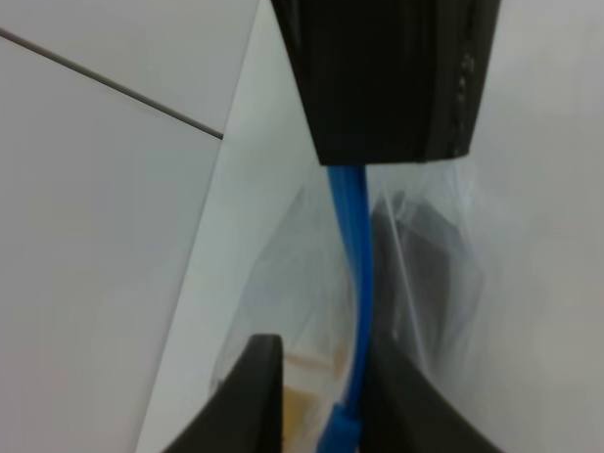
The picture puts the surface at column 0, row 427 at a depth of 0.417 metres.
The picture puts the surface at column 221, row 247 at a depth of 0.479 metres.
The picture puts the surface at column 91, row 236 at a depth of 0.457 metres.
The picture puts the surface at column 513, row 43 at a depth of 0.311 metres.
